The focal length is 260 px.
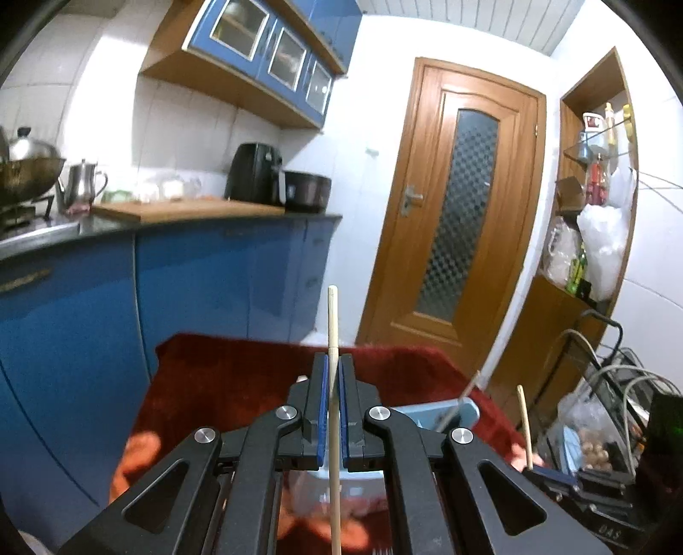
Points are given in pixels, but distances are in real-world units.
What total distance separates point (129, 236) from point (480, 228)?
153.1 centimetres

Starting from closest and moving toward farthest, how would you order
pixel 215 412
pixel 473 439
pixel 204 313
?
1. pixel 473 439
2. pixel 215 412
3. pixel 204 313

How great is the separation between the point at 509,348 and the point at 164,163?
1923 millimetres

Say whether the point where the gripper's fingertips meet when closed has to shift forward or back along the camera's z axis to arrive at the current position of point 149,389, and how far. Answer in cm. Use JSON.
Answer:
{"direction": "forward", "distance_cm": 15.8}

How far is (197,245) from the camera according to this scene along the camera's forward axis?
61.2 centimetres

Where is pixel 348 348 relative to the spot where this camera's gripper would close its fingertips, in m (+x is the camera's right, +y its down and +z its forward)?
(0.027, 0.079, 0.393)

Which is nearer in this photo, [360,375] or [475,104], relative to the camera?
[360,375]

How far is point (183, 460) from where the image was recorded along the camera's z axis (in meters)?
0.05

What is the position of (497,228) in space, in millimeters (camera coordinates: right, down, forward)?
(904, -355, 1244)

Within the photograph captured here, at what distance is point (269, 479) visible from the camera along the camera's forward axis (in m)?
0.05

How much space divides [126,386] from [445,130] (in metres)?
1.77

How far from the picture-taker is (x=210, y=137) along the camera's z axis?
100.2 cm

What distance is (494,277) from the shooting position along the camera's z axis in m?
1.32

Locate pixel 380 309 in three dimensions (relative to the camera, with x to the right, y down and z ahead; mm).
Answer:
(274, 105, 1597)

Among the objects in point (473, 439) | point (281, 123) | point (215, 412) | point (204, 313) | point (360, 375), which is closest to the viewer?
point (473, 439)

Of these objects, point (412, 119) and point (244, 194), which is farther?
point (412, 119)

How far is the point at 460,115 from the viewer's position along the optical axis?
1134mm

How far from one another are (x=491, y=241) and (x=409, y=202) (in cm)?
52.2

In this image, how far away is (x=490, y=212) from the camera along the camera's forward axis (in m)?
1.24

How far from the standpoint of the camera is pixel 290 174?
1.27m

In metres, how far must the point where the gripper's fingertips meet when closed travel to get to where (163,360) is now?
0.37

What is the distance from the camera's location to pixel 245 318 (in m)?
0.94

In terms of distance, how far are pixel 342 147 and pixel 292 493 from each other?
161.1cm

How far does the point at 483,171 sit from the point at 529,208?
0.34 m

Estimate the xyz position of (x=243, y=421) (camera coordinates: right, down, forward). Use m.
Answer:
(-0.118, 0.165, 0.294)

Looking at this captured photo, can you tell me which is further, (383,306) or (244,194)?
(383,306)

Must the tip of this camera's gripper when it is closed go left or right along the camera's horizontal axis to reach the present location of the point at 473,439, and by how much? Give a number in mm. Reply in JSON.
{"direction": "right", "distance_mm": 40}
